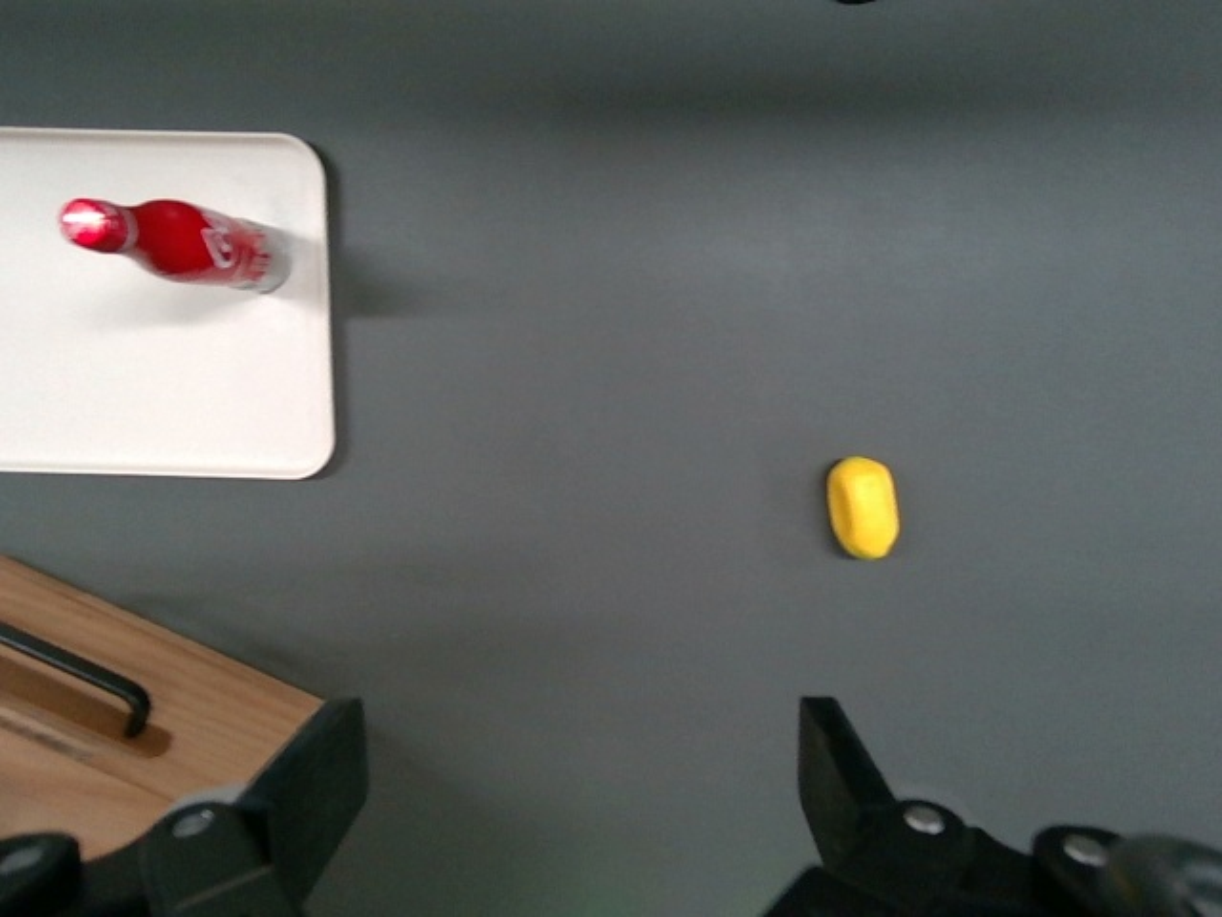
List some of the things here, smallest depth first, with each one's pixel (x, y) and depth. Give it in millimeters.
1. red bottle: [172, 241], 441 mm
2. wooden drawer box: [67, 759], 459 mm
3. yellow oval object: [863, 512], 557 mm
4. white tray: [107, 365], 590 mm

